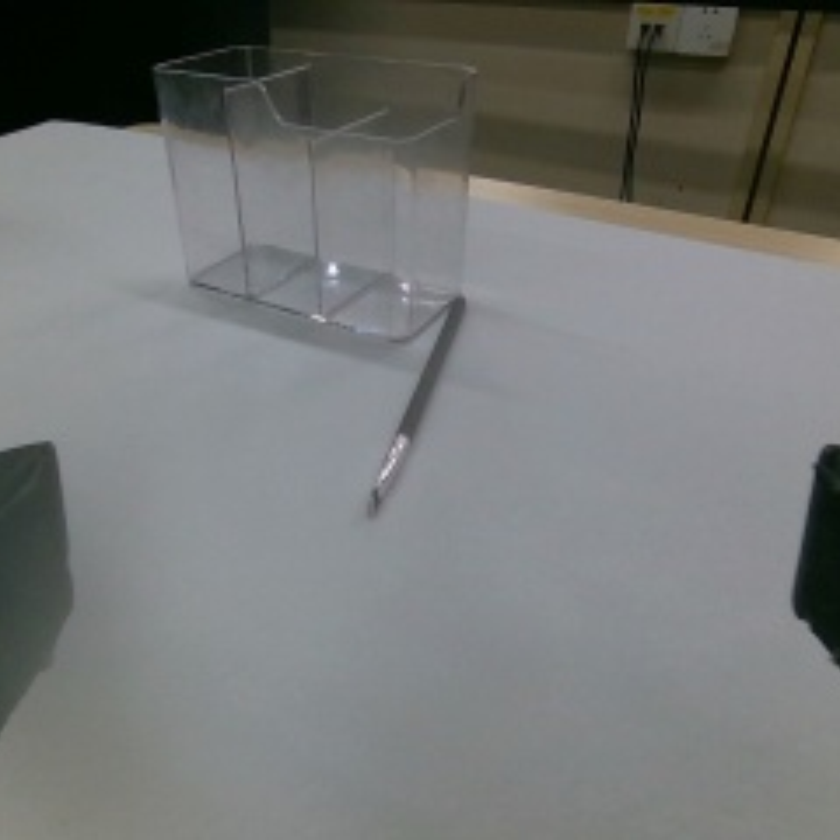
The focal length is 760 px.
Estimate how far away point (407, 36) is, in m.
1.527
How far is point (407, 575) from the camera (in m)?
0.213
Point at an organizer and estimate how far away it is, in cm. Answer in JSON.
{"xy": [320, 141], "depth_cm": 28.9}
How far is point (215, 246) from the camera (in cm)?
35.0
